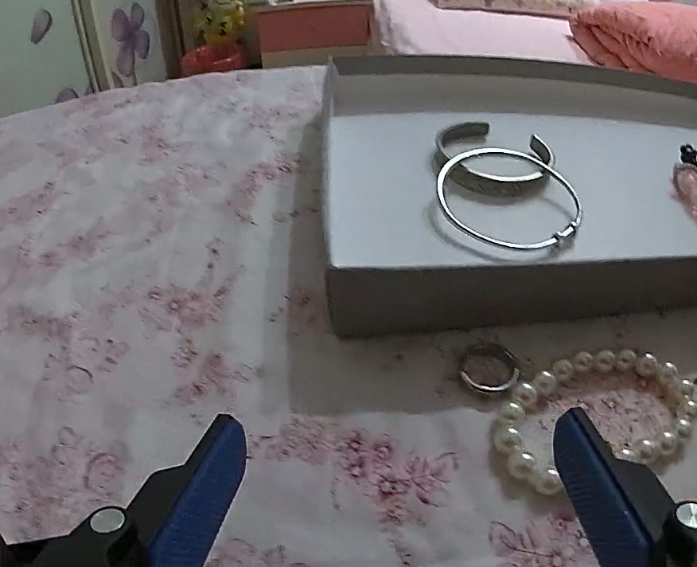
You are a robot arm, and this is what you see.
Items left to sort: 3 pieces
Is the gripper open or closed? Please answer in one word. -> Open
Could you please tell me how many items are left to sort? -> 3 pieces
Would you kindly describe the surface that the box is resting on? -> The box is resting on a pale cloth with a pink floral pattern.
Estimate the real-world distance between the nightstand located at 315,20 and the grey tray located at 570,287. -> 74.1 inches
Is the nightstand located at 315,20 nearer to the point the photo was taken from than point 674,317? Return a boolean. -> False
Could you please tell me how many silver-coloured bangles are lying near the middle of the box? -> There are two silver-coloured bangles there.
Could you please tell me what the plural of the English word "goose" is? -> Geese
